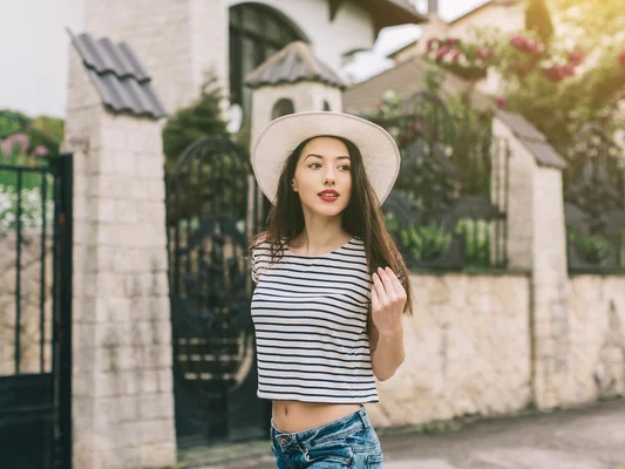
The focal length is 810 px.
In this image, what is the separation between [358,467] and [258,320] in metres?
0.53

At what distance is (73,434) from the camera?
550cm

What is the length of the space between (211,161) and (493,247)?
3.95 metres

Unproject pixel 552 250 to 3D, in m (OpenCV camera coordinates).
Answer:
(2.66, 0.18, 9.00)

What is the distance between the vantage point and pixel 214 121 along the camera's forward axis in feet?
34.5

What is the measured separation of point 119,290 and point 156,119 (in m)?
1.26

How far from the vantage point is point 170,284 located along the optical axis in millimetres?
6255

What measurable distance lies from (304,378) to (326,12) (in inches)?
611

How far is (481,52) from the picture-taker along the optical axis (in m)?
14.3

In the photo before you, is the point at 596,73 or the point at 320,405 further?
the point at 596,73

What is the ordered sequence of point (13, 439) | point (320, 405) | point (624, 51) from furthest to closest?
point (624, 51) → point (13, 439) → point (320, 405)

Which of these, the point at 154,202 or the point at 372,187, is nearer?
the point at 372,187

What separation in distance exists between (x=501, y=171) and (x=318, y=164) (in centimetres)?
672

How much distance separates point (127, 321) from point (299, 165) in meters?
3.31

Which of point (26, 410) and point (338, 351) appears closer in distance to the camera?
point (338, 351)

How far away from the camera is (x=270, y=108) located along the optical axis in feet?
23.8

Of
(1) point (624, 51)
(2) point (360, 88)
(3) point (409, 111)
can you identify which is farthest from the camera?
(2) point (360, 88)

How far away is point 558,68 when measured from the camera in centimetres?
1255

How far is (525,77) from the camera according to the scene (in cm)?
1366

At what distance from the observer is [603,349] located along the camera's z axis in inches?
379

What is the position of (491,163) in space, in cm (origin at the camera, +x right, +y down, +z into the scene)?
(198, -78, 896)

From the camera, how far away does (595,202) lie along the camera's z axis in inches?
401

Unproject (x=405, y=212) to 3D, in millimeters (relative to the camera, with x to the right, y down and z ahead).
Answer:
(903, -211, 7929)
